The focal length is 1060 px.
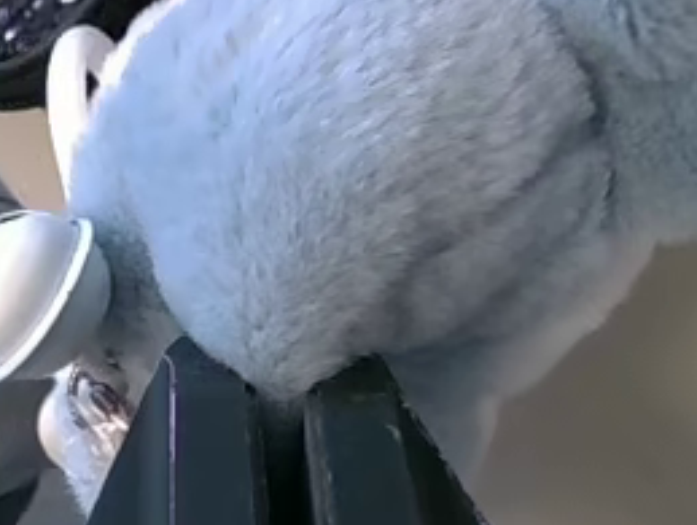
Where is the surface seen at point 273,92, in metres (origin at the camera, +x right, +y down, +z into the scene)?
(-0.008, -0.017, 0.105)

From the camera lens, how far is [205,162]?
0.348ft

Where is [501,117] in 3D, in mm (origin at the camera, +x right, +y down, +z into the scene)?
(14, -14, 107)

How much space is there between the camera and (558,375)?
0.486 ft

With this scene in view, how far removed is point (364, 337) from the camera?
10.9cm

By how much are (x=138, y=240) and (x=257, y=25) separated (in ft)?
0.084

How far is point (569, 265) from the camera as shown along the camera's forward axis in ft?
0.382

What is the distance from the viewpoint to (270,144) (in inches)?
4.09

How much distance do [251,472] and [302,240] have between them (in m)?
0.024

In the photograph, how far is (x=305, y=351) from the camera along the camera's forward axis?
4.15 inches

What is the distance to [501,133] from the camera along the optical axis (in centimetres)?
10.7

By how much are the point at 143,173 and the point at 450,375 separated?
0.130 ft

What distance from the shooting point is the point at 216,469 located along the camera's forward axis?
90 millimetres

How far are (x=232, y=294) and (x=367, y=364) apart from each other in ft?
0.051

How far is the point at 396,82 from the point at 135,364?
0.040 m

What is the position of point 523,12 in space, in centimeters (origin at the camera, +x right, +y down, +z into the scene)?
(1.7, -2.5, 11.0)

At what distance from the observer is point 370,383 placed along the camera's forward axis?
105mm
